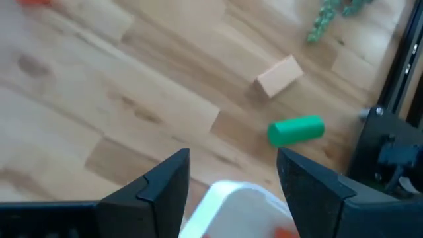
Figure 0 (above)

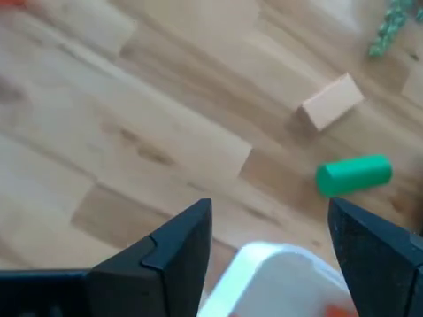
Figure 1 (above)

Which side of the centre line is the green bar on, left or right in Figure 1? Right.
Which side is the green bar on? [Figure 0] Right.
